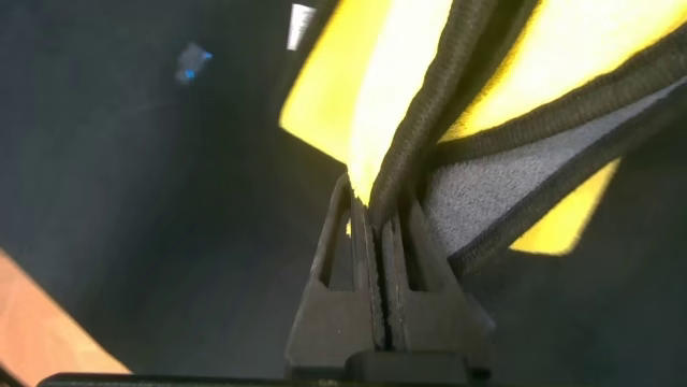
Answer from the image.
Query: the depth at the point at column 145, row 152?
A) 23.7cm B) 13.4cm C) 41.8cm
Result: A
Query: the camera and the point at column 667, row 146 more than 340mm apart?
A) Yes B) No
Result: B
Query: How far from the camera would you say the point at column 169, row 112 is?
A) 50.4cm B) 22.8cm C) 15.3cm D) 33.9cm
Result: B
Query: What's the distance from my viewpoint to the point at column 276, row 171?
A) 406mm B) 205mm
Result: B
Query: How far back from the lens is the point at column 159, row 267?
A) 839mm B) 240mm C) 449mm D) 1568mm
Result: B
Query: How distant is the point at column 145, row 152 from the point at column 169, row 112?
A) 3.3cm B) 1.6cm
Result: A
